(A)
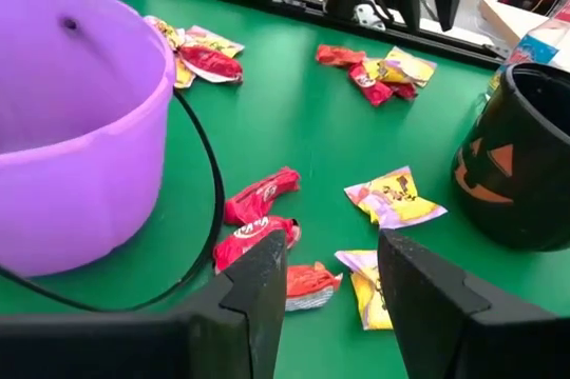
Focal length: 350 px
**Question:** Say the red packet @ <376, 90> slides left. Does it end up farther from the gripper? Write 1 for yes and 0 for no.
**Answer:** 0

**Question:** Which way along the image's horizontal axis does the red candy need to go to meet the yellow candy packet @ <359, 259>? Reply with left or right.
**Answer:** right

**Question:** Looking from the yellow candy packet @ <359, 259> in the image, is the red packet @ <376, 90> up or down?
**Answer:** up

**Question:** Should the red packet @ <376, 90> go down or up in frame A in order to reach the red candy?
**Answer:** down

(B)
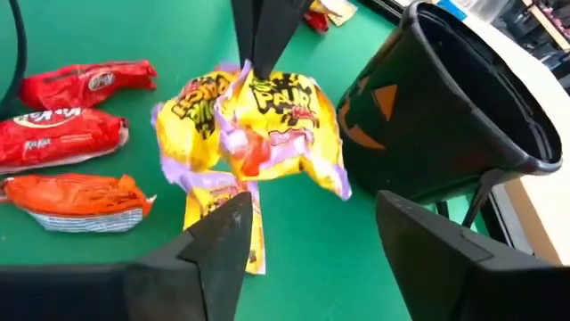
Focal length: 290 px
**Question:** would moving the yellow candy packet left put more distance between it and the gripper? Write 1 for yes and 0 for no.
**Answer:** 1

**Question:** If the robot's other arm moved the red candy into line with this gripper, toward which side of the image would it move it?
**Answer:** right

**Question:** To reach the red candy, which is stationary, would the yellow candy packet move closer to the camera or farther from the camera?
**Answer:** farther

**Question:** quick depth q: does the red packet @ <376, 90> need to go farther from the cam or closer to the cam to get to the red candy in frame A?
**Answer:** closer

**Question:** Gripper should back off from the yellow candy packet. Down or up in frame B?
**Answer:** down

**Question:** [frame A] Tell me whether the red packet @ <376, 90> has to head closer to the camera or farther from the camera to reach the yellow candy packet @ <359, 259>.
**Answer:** closer

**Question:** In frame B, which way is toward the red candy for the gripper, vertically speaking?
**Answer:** up

